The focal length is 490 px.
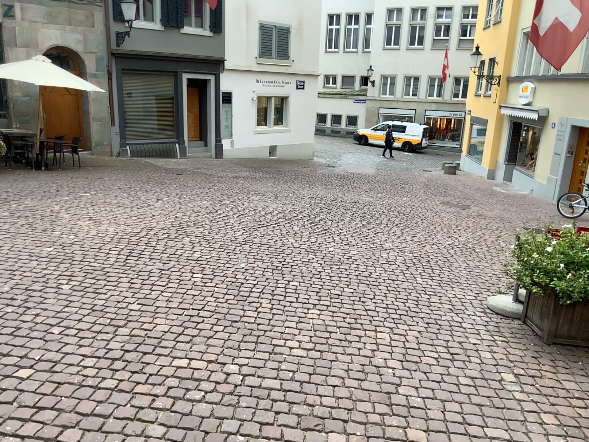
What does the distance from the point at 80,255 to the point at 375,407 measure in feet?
11.4

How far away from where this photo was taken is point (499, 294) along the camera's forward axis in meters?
4.82

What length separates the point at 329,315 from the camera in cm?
396

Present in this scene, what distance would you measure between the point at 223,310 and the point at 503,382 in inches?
80.4

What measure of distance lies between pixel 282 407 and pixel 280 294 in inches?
69.8

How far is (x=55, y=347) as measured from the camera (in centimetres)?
301

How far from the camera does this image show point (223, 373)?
2.89 meters

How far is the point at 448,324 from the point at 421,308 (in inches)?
14.0

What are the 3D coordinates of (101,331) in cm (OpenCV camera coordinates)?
(-126, 74, 329)

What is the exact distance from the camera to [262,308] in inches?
156

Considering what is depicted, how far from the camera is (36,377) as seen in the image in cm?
266

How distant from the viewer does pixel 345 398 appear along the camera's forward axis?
2.73 meters

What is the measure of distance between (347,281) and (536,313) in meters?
1.69

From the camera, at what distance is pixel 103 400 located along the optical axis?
251cm

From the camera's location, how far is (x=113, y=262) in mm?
4789

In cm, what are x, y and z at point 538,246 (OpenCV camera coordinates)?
(201, 20, 397)

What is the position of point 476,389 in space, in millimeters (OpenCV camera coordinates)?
(1130, 1016, 2973)
